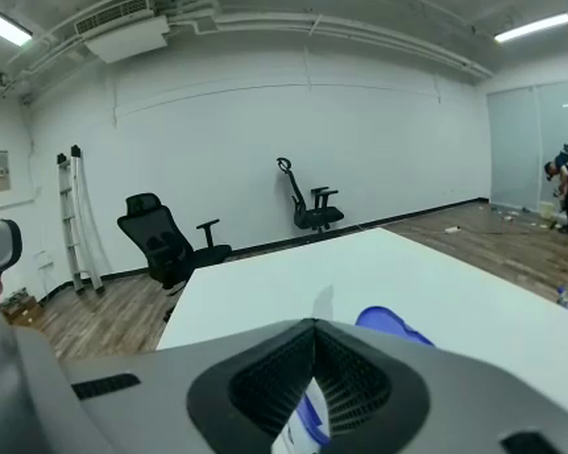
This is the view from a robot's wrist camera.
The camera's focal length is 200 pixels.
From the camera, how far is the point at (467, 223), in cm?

210 cm

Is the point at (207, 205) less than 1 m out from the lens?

Nope

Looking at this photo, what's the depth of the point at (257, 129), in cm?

227 cm

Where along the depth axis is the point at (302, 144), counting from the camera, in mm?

2363 mm

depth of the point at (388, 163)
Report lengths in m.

2.52 m

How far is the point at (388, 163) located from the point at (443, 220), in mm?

1204 mm

